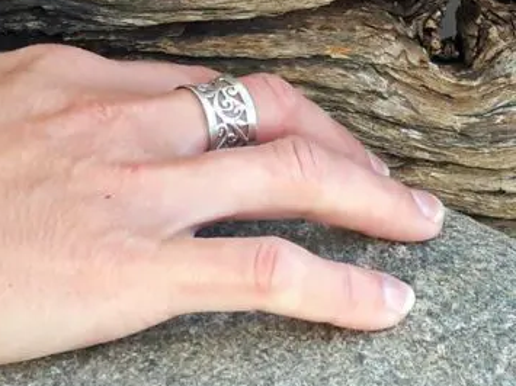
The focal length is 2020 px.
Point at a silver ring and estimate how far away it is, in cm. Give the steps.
Location: (227, 112)
Edge pixels: (211, 81), (243, 144)
Size in pixels = sqrt((243 - 211)**2 + (144 - 81)**2) = 71 px
True size ~ 1.8 cm
Distance from the camera = focal length * true size / size in pixels = 2020 * 1.8 / 71 = 51.2 cm
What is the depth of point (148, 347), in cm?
50.5
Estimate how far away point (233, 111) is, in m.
0.531
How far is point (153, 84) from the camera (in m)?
0.547
